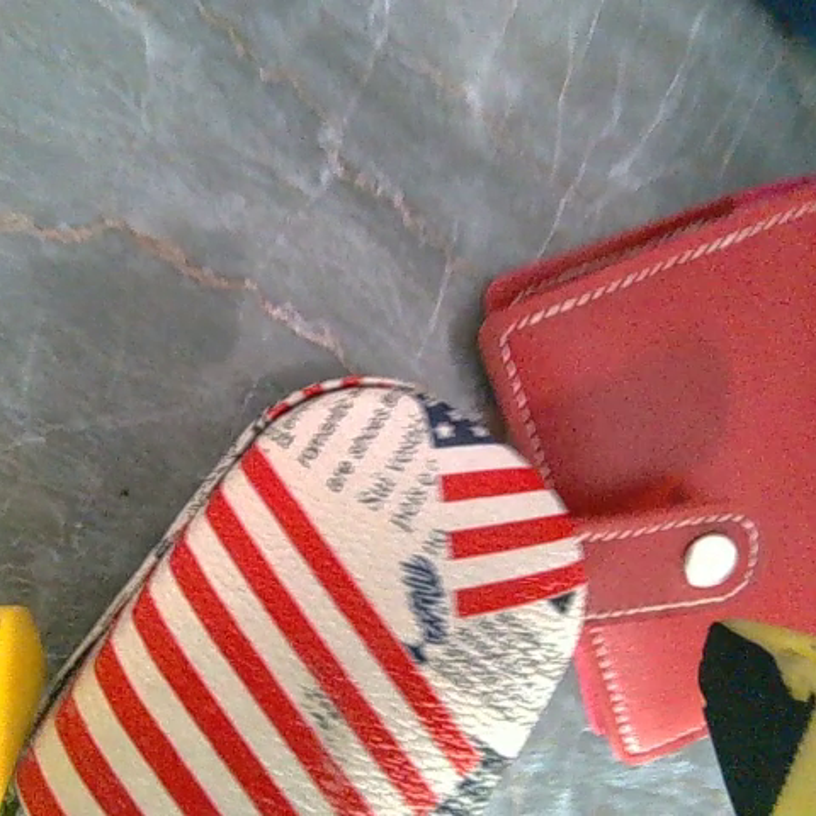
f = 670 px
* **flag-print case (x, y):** [318, 595]
